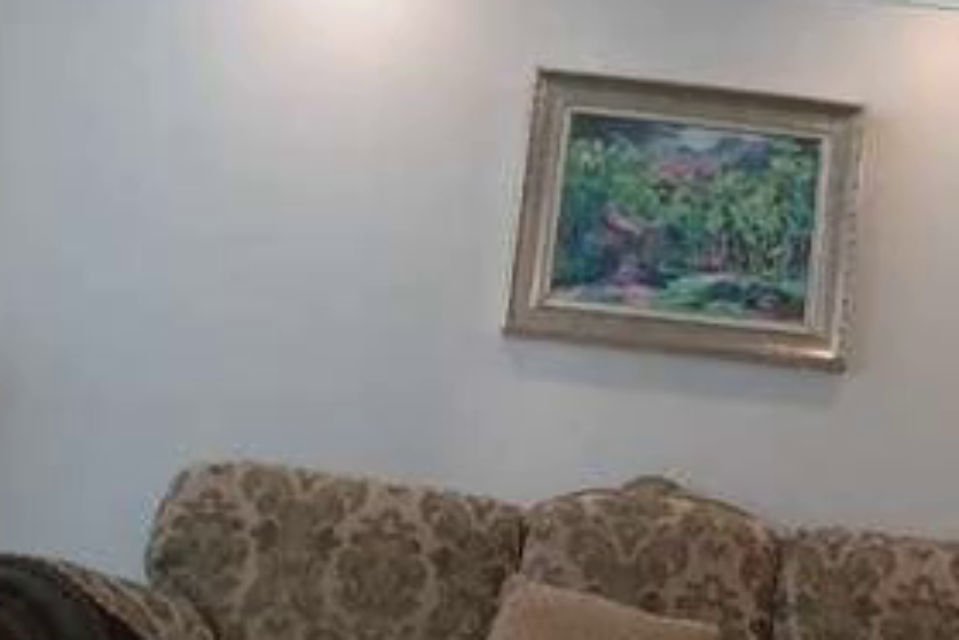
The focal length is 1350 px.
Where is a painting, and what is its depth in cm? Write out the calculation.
Location: (689, 208)
Opposite edges: (523, 200), (851, 237)
Apparent span = sqrt((851 - 523)^2 + (237 - 200)^2) = 330 px
Physical span ≈ 77.9 cm
Distance from the camera = focal length * physical span / apparent span = 1350 * 77.9 / 330 = 318.7 cm
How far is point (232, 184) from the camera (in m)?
3.173
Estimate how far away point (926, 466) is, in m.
3.109
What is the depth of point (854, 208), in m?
3.189
